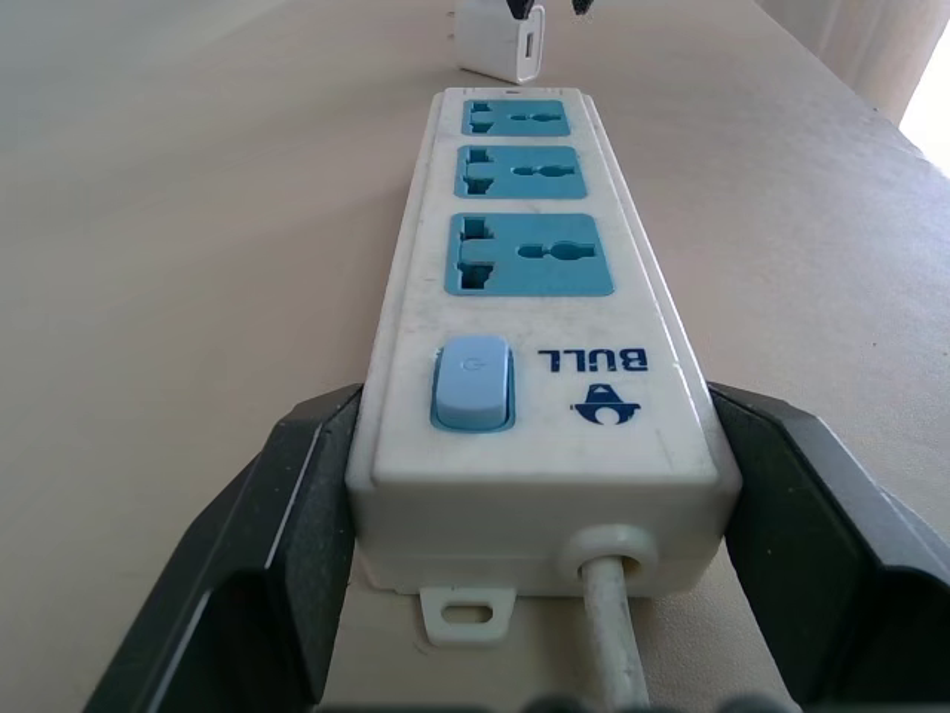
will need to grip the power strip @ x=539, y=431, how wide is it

58 mm

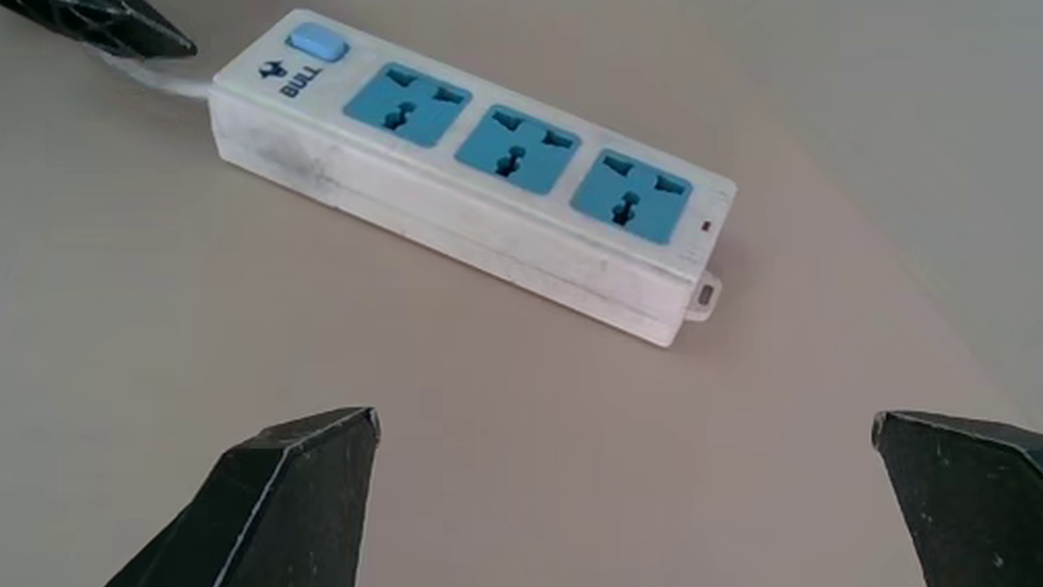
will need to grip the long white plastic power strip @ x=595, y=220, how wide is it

66 mm

